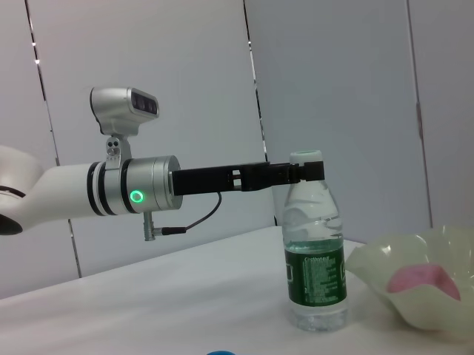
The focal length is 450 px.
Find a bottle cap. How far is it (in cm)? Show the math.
Position in the image: (300, 158)
Edge pixels: (289, 159), (322, 156)
Apparent span = sqrt((322 - 289)^2 + (159 - 156)^2) = 33 px
True span ≈ 3.2 cm
Depth = focal length * true span / apparent span = 450 * 3.2 / 33 = 43.6 cm
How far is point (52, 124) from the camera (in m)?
0.771
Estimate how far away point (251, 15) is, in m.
0.908
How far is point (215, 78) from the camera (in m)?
0.902
